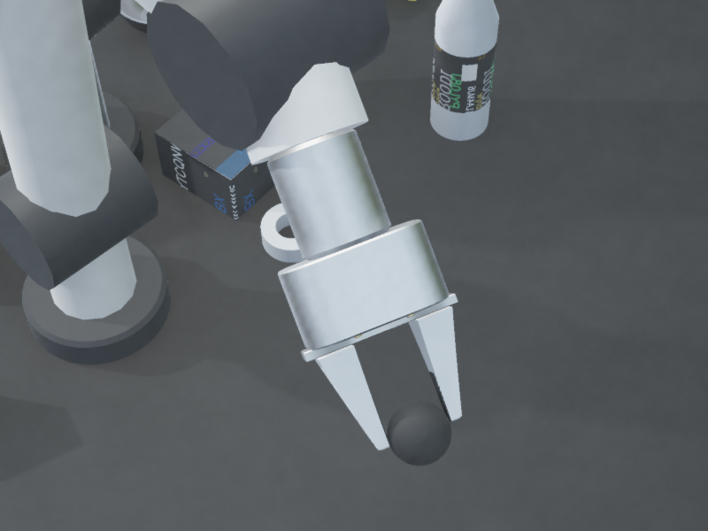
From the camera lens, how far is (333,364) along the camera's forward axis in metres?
0.736

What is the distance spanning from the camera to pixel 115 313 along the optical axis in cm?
109.5

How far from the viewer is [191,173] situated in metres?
1.196

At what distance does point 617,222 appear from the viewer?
3.925ft

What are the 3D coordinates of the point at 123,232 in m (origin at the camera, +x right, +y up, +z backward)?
(-0.190, 0.027, -1.019)

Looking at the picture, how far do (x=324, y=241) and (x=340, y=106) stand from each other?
7.9 centimetres

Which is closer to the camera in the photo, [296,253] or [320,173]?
[320,173]

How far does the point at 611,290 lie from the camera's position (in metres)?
1.147

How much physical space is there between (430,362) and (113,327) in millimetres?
421

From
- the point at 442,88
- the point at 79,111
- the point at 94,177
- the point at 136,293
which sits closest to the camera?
the point at 79,111

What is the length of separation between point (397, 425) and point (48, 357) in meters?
0.471

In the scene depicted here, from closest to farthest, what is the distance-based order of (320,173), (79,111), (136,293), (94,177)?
(320,173)
(79,111)
(94,177)
(136,293)

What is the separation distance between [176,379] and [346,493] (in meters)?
0.188

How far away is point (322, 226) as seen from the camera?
0.725 meters

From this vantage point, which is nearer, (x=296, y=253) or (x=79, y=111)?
(x=79, y=111)

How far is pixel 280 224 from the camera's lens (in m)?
1.189

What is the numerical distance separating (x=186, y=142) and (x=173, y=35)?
0.469m

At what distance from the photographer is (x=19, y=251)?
1015 mm

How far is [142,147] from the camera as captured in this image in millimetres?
1245

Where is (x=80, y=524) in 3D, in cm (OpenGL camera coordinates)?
(-22.4, -21.2, -101.0)

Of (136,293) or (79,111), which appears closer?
(79,111)

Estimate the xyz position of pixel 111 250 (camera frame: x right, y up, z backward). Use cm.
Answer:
(-20.4, 1.3, -103.9)
